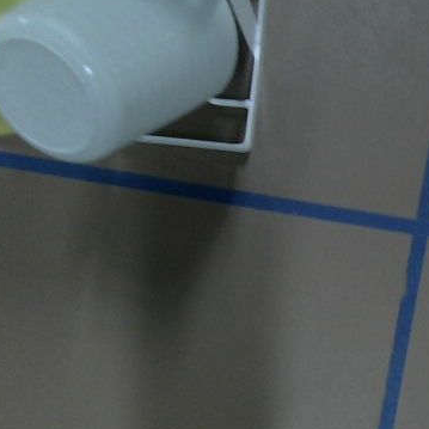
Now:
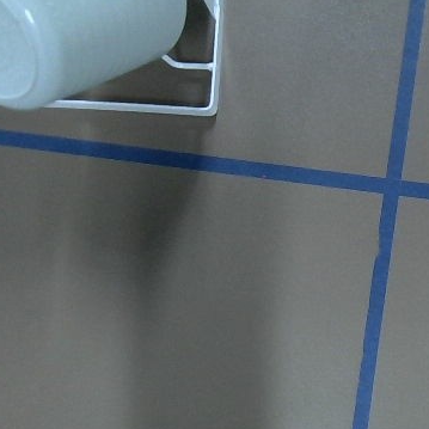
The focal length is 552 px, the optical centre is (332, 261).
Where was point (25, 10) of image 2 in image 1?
[90, 72]
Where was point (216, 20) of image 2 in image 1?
[255, 59]
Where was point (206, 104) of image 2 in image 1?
[240, 140]
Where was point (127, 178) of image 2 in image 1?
[158, 209]
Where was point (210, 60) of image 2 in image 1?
[247, 97]
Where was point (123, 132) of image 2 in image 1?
[156, 163]
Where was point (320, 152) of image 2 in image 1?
[352, 192]
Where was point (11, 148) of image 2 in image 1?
[43, 174]
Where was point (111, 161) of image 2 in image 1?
[143, 192]
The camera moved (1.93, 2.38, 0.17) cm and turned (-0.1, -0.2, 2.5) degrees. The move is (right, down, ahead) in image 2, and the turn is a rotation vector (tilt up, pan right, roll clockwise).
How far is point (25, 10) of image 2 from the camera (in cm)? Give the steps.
In image 1: (90, 72)
Lens distortion: small
With the camera's turn undone = (90, 72) rotated by (0.1, 0.2, -2.5) degrees = (84, 82)
Disparity in y = 82 - 10 = 72 px
Pixels from centre = 82 - 261 = -179 px
Depth = (focal length * move down - pixels from centre * move ahead) / disparity = (552 * 2.38 - (-179) * 0.17) / 72 = (1313.76 - (-30.43)) / 72 = 1344.19 / 72 = 18.7 cm
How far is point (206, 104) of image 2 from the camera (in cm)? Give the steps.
In image 1: (240, 140)
Lens distortion: small
With the camera's turn undone = (240, 140) rotated by (0.1, 0.2, -2.5) degrees = (237, 143)
Disparity in y = 143 - 104 = 39 px
Pixels from centre = 143 - 261 = -118 px
Depth = (focal length * move down - pixels from centre * move ahead) / disparity = (552 * 2.38 - (-118) * 0.17) / 39 = (1313.76 - (-20.06)) / 39 = 1333.82 / 39 = 34.2 cm
